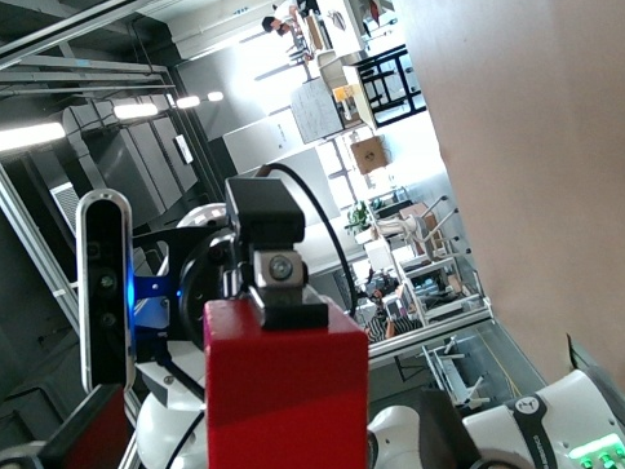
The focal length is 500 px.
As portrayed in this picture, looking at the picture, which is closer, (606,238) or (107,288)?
(107,288)

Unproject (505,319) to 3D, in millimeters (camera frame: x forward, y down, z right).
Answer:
(1308, 222, 503)

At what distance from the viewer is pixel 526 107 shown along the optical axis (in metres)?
0.696

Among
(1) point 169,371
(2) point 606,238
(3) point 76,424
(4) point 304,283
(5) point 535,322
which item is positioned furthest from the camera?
(5) point 535,322

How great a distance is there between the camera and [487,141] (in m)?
0.920

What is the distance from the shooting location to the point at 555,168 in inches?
26.47

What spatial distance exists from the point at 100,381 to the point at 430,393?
197mm

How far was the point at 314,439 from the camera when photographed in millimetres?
150

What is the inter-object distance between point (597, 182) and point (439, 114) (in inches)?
26.37

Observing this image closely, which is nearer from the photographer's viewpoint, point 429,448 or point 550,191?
point 429,448

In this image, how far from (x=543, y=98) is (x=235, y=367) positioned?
2.049 feet

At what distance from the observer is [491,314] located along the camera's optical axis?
1454mm

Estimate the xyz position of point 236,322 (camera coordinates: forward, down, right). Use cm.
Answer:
(15.7, 2.7, -2.4)

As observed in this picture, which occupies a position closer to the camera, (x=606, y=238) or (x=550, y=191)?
(x=606, y=238)

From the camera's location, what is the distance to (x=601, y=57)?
1.572ft

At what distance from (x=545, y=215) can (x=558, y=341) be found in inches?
11.77

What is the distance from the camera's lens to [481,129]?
94.1 centimetres

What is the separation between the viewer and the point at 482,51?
0.784 meters

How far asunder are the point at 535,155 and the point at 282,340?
68.6 centimetres

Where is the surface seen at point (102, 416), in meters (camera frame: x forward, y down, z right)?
(0.133, 0.048, -0.056)

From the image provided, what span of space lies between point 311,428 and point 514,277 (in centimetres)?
102.3

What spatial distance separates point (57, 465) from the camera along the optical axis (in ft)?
0.371

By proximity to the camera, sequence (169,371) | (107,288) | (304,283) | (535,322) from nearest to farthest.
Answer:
1. (304,283)
2. (107,288)
3. (169,371)
4. (535,322)
